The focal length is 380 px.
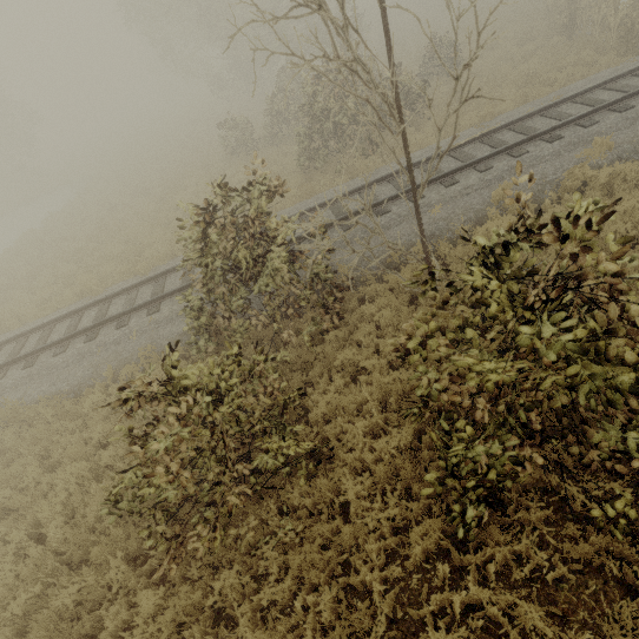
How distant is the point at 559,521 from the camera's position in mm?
4526

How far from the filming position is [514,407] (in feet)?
11.7

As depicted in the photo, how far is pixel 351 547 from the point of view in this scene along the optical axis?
17.1ft

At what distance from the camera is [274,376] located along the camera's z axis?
6552mm

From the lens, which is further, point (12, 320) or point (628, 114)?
point (12, 320)

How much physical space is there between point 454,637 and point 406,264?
7.45 meters

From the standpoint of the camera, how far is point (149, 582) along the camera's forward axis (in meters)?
5.88

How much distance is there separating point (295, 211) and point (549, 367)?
11.3 meters

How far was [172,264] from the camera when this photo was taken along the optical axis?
13703mm

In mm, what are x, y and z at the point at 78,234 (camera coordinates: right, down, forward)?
(-13241, -4631, 22012)

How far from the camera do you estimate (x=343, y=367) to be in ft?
24.7

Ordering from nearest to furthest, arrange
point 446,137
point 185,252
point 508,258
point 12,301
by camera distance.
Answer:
point 508,258
point 185,252
point 446,137
point 12,301

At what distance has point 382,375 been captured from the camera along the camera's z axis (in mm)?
6803

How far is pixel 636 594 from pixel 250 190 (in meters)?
8.66

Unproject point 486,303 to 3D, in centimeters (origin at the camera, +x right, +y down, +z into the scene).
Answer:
(147, -13, 324)

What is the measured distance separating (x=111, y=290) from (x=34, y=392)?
4.45 m

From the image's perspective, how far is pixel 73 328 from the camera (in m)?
12.1

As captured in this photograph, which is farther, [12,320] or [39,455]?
[12,320]

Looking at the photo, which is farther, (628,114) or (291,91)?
(291,91)

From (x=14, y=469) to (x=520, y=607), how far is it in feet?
32.8

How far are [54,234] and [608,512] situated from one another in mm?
28960

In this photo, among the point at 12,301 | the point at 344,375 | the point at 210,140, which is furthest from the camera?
the point at 210,140
